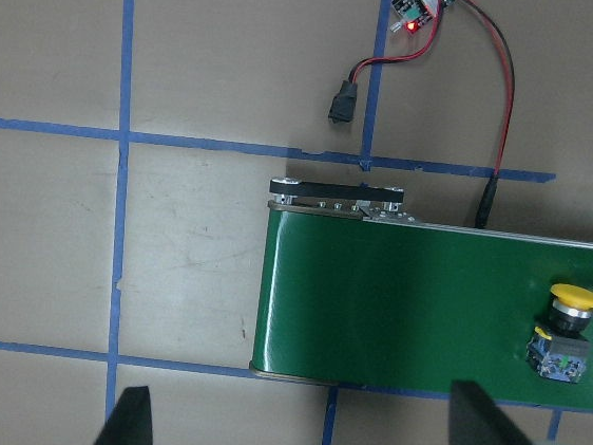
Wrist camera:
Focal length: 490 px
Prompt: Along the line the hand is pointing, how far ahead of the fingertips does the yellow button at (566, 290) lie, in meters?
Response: 0.257 meters

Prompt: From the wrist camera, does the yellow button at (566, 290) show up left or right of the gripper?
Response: Right

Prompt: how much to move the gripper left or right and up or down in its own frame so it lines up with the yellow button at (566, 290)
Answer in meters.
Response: Right 0.249 meters and down 0.033 meters

